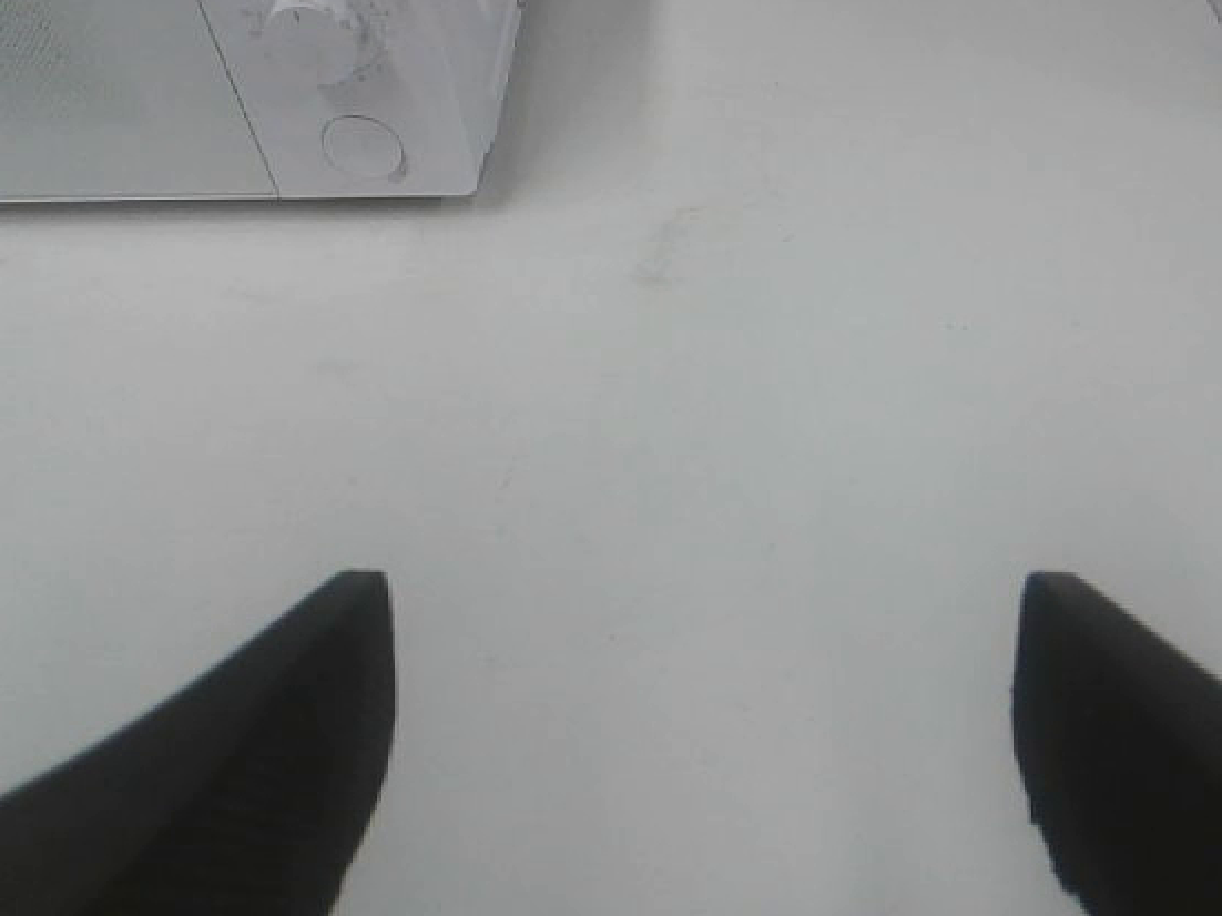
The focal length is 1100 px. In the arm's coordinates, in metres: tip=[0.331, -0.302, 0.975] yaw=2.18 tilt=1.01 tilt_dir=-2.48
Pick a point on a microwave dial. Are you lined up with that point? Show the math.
Microwave dial: at (311, 14)
Spot straight below the gripper: below the picture
Error right in the picture ≈ -0.160 m
Error up in the picture ≈ 0.318 m
Picture right, in the arm's axes = (cos(yaw), sin(yaw)) = (cos(2.18), sin(2.18)) = (-0.572, 0.820)
Picture up, in the arm's axes = (-sin(yaw), cos(yaw)) = (-0.820, -0.572)
Move = error right × picture right + error up × picture up = -0.160 × (-0.572, 0.820) + 0.318 × (-0.820, -0.572) = (-0.169, -0.313) m
New position = tip + move = (0.331, -0.302) + (-0.169, -0.313) = (0.162, -0.615) m
Length of the move = √((-0.169)² + (-0.313)²) = 0.356 m
Lined up (within 0.02 m)? 0.356 ≥ 0.02, so no
